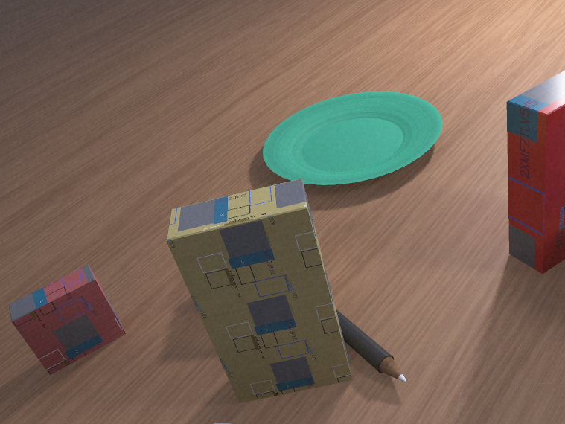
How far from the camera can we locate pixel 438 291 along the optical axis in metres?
0.511

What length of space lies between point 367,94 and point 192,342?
0.448 metres

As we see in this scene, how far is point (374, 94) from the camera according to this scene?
31.90 inches

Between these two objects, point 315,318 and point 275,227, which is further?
point 315,318

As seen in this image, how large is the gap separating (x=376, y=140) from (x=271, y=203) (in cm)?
39.2

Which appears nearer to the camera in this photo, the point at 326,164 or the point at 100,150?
the point at 326,164

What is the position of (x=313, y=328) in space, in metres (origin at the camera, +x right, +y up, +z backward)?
(0.022, -0.084, -0.422)

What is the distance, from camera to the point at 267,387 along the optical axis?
17.93 inches

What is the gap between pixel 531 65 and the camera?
80.9 cm

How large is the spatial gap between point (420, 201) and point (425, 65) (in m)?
0.349

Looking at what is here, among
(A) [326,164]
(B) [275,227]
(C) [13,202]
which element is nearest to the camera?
(B) [275,227]

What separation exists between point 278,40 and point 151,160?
0.430 metres

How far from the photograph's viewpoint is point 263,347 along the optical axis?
0.429 meters

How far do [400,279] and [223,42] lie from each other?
2.698 ft

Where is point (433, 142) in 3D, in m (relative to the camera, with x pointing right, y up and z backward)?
(0.175, 0.081, -0.673)

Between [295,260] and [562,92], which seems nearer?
[295,260]

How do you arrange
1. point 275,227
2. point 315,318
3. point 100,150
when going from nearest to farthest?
1. point 275,227
2. point 315,318
3. point 100,150

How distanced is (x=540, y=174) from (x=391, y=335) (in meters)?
0.174

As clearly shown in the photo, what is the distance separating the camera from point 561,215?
1.557 feet

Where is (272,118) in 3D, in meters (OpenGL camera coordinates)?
(-0.014, 0.139, -0.865)

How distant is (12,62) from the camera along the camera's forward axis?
1478mm

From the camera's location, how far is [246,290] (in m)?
0.396

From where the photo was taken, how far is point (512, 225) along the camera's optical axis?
1.652ft
